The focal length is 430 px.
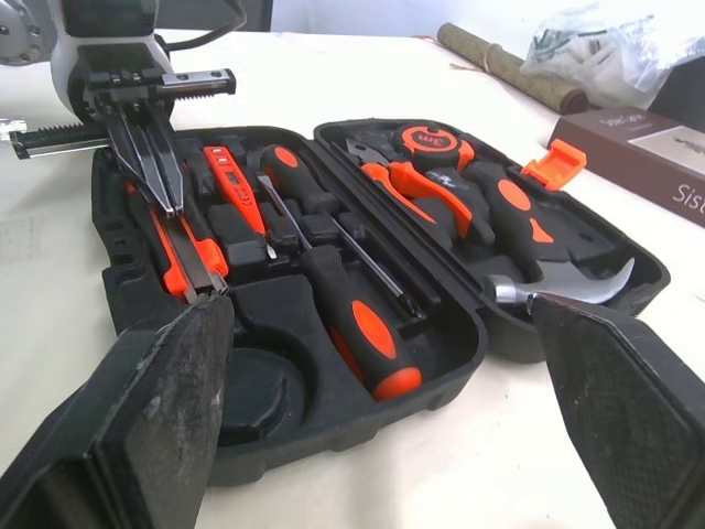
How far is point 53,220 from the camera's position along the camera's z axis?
0.842 ft

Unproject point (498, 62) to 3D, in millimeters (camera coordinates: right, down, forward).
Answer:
(247, -336, 725)

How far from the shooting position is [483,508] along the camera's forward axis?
0.542 feet

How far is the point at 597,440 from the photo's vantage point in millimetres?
74

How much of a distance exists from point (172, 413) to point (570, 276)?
0.23 m

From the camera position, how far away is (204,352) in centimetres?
8.0

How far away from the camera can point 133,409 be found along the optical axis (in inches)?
2.20

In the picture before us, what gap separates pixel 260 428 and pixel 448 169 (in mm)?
249

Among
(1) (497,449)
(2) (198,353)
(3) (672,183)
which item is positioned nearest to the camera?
(2) (198,353)

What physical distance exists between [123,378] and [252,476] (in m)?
0.11

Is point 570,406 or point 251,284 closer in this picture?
point 570,406

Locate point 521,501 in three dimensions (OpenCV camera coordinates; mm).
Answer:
(67, 95, 169)

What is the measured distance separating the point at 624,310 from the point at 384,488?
0.17m

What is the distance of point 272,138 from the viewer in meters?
0.33

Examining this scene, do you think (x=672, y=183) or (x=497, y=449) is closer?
(x=497, y=449)

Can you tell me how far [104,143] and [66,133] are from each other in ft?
0.06

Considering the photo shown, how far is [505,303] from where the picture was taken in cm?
22.3

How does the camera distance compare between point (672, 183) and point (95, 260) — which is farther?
point (672, 183)

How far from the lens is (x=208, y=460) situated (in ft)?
0.26

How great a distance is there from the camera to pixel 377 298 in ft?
0.71

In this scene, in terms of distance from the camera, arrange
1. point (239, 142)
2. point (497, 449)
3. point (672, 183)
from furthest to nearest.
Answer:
point (672, 183)
point (239, 142)
point (497, 449)

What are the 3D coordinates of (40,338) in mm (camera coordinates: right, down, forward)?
(-140, 35, 192)

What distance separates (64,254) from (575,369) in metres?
0.26
